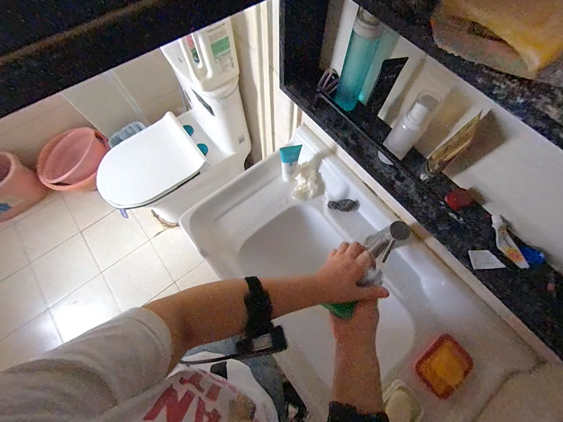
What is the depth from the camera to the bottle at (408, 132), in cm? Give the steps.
Edge pixels: (432, 92), (384, 163)
Real size across the view ≈ 13.9 cm
Size in the image = sqrt((432 - 384)^2 + (163 - 92)^2) = 86 px
Focal length ≈ 250 px
Depth = focal length * real size / size in the image = 250 * 13.9 / 86 = 40.4 cm
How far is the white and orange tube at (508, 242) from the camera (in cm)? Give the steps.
Edge pixels: (492, 215), (522, 268)
Real size across the view ≈ 9.7 cm
Size in the image = sqrt((522 - 492)^2 + (268 - 215)^2) = 61 px
Depth = focal length * real size / size in the image = 250 * 9.7 / 61 = 39.8 cm
